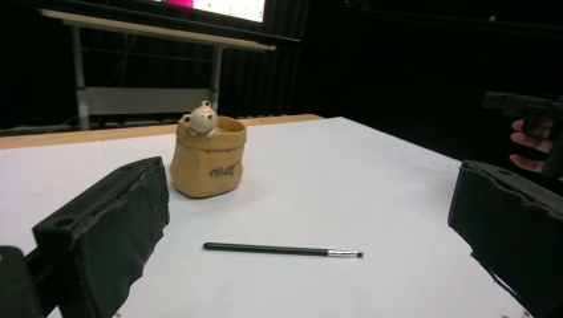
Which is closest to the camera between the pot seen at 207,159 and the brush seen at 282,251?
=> Pretty sure it's the brush.
